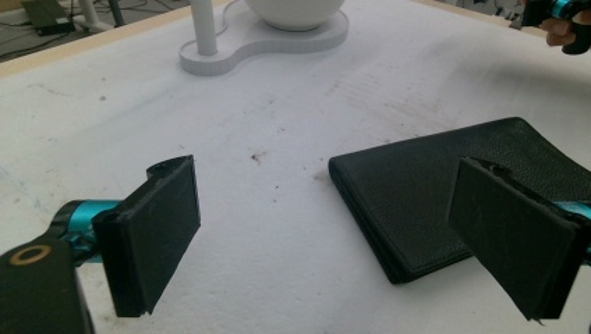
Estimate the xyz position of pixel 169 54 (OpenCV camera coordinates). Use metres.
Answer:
(-0.139, -0.124, 0.332)

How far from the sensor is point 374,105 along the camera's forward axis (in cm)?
29.7

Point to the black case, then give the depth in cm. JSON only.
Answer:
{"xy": [446, 187], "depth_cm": 20.4}

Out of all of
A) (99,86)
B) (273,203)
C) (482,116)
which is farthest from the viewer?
(482,116)

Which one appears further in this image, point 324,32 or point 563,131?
point 324,32

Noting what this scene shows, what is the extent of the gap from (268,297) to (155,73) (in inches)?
9.96

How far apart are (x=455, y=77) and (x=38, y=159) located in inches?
16.07

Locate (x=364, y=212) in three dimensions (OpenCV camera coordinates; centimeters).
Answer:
(4.2, 2.8, 18.7)

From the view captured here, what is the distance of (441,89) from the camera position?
33.0 centimetres

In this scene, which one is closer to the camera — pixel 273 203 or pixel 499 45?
pixel 273 203

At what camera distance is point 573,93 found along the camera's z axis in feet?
1.147

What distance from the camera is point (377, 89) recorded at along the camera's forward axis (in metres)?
0.318

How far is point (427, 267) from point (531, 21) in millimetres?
278

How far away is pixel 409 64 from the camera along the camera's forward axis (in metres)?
0.366

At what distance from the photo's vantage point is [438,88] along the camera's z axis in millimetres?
331

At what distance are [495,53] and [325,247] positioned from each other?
400 millimetres

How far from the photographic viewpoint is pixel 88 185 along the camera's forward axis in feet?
0.660

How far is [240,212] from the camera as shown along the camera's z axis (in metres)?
0.197
